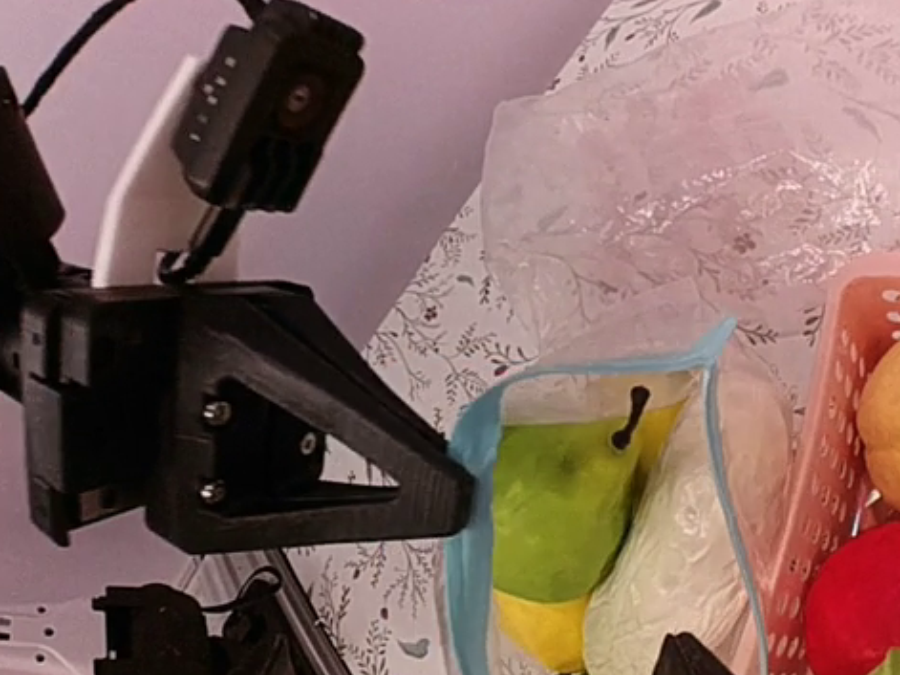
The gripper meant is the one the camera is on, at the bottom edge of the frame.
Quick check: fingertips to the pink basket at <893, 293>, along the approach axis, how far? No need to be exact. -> 14 centimeters
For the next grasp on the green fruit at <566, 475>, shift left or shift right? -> right
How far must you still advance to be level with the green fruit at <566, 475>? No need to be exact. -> 9 centimeters
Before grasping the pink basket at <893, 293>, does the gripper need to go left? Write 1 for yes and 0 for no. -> 0
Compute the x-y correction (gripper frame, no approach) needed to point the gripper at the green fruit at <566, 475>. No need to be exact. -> 3 centimeters to the right and 3 centimeters down
